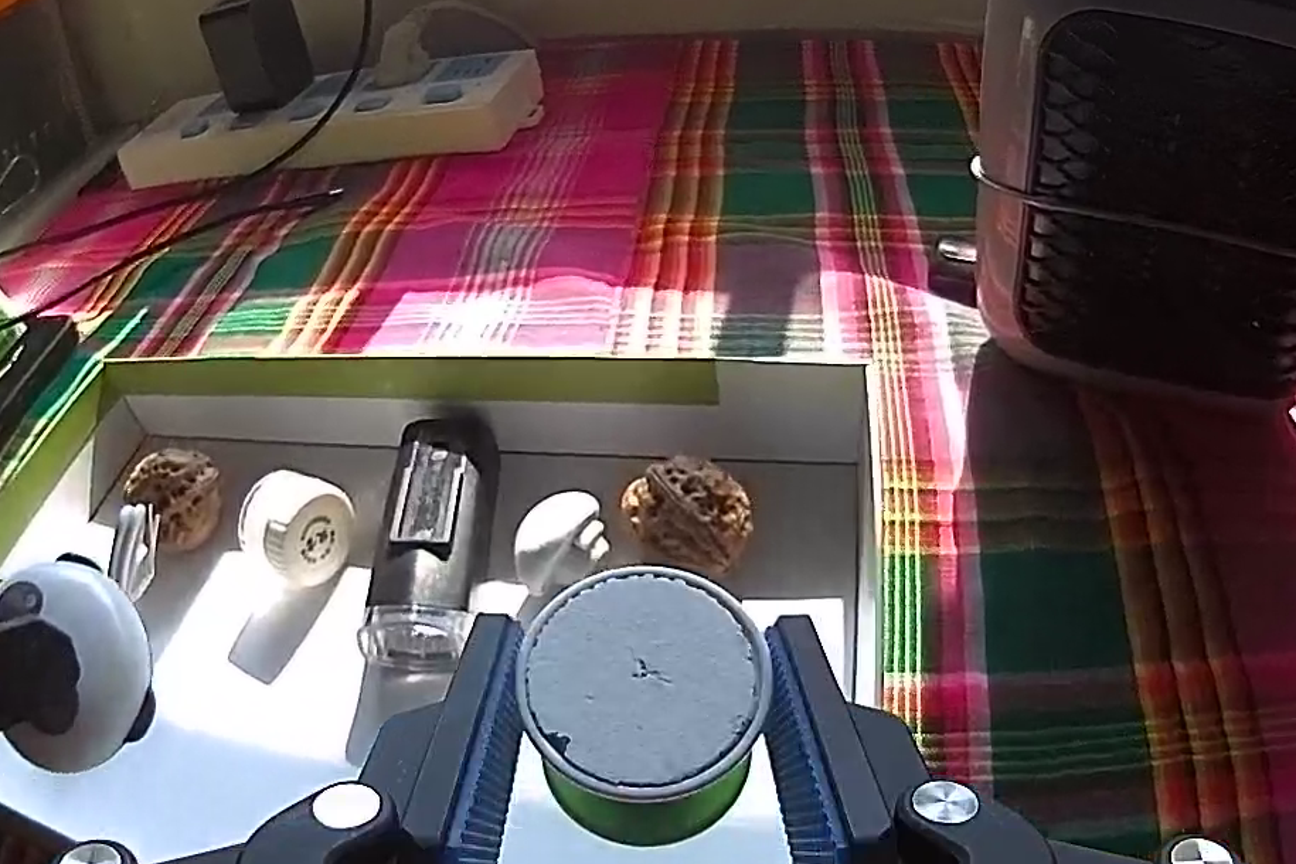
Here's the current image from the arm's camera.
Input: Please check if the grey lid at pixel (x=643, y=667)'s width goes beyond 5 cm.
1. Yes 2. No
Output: 2
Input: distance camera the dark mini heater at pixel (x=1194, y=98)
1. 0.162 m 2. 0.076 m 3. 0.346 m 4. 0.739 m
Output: 1
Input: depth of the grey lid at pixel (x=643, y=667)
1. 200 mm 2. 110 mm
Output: 2
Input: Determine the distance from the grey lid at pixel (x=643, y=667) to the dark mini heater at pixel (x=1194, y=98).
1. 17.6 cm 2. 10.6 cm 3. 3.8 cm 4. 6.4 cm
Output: 1
